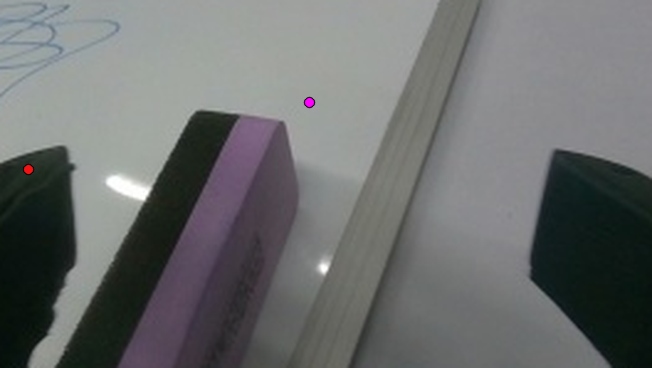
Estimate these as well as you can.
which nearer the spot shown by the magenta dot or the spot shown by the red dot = spot shown by the red dot
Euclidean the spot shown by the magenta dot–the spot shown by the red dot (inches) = 6.4
